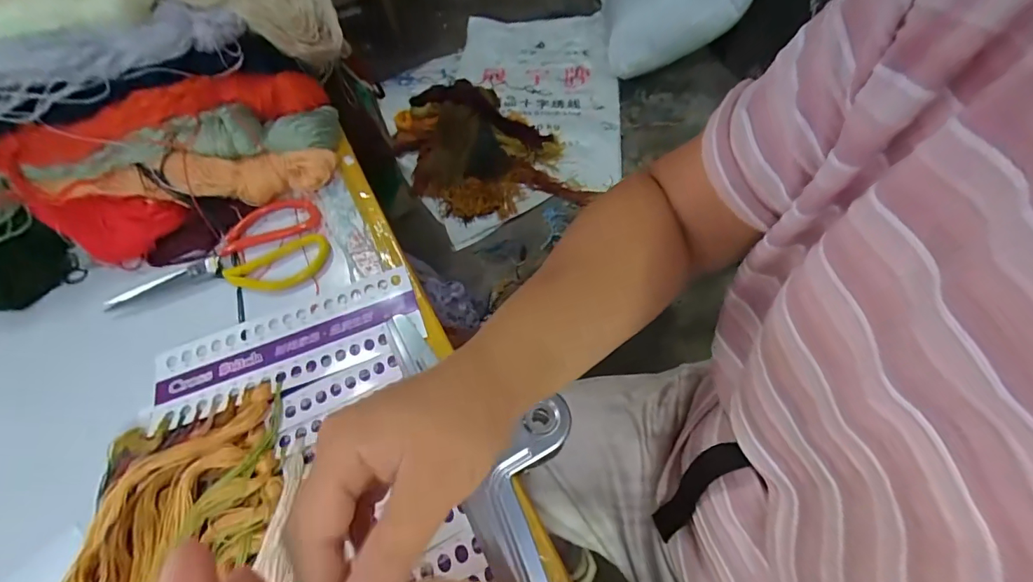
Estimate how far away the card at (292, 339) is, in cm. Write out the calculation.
Endpoints: (152, 399), (417, 303)
Real span ≈ 26.1 cm
Apparent span = √((417 - 152)² + (399 - 303)²) = 282 px
Focal length ≈ 450 px
Distance from the camera = focal length · real span / apparent span = 450 · 26.1 / 282 = 41.6 cm
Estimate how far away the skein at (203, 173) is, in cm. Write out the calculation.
Endpoints: (33, 183), (330, 179)
Real span ≈ 31.5 cm
Apparent span = √((330 - 33)² + (183 - 179)²) = 297 px
Distance from the camera = focal length · real span / apparent span = 450 · 31.5 / 297 = 47.7 cm
